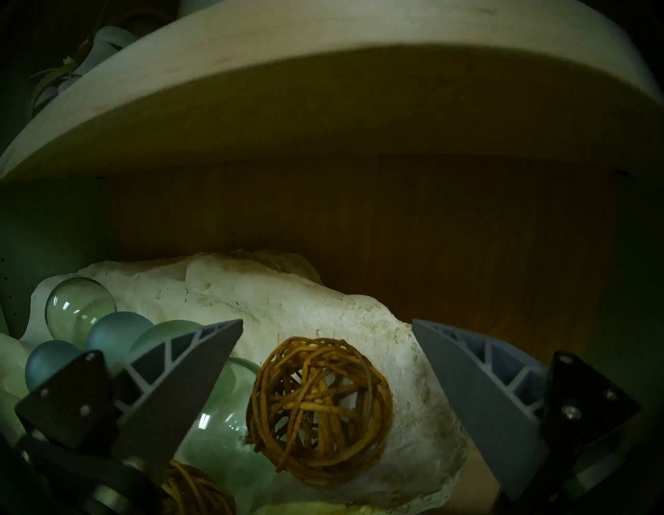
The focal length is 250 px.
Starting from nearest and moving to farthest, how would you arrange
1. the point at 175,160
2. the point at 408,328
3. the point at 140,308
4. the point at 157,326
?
the point at 408,328 → the point at 157,326 → the point at 175,160 → the point at 140,308

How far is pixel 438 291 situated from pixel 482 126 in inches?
9.66

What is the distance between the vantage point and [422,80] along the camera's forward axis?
0.268 ft

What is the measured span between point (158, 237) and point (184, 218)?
80 millimetres

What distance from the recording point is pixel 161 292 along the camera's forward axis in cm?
35.6

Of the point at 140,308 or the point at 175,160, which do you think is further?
the point at 140,308

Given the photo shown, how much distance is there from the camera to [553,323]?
0.30 meters

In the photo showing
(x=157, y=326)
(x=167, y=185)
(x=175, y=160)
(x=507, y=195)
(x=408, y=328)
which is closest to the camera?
(x=408, y=328)

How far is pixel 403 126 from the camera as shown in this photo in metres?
0.16

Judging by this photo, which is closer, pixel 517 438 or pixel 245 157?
pixel 517 438

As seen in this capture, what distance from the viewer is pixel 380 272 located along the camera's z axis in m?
0.36

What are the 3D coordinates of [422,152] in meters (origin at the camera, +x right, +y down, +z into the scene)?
(0.114, -0.124, 0.293)

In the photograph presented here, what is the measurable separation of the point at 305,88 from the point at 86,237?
56.7cm

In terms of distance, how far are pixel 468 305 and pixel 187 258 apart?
40.9cm

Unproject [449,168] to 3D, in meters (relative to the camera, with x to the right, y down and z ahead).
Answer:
(0.153, -0.109, 0.302)

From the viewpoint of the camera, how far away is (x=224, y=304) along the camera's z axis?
11.59 inches

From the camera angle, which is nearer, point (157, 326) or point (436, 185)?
point (157, 326)

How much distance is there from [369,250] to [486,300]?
0.17 m

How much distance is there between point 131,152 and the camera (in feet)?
0.69

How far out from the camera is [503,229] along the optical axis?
30.1 cm

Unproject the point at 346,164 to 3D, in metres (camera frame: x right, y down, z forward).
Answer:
(0.025, -0.122, 0.334)

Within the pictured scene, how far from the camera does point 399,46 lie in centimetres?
6.1

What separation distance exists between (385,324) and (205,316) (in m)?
0.24
